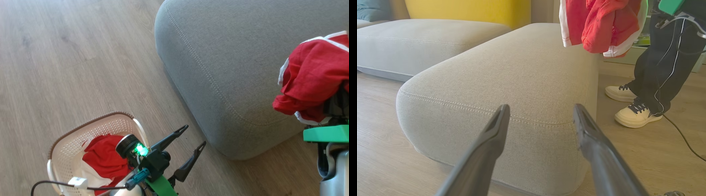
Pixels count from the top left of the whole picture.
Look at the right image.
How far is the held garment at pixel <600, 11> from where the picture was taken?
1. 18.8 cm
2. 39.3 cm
1
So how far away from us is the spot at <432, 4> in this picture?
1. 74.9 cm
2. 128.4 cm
2
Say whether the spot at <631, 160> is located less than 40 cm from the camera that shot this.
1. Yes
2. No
2
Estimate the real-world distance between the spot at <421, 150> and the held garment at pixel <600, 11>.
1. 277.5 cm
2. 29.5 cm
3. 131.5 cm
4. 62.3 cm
4
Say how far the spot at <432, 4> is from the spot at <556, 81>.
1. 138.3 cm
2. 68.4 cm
1
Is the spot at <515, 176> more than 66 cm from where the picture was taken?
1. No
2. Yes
1
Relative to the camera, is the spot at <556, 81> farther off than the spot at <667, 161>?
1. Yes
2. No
2
